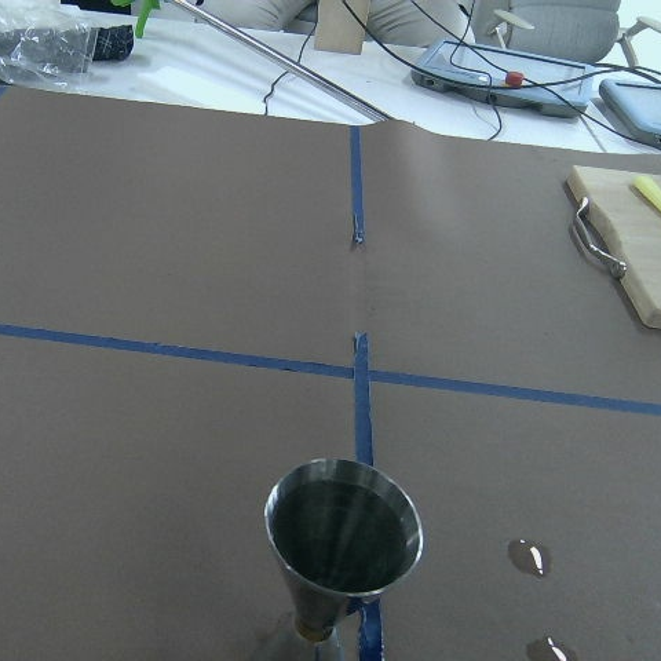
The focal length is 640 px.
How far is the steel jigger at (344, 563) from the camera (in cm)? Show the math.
True size ~ 4.3 cm
Endpoints: (277, 558), (410, 569)
Size in the image = sqrt((410 - 277)**2 + (569 - 558)**2) = 133 px
Distance = focal length * true size / size in the image = 640 * 4.3 / 133 = 20.7 cm
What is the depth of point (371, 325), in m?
0.453
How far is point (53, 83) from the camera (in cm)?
95.7
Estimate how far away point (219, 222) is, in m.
0.543
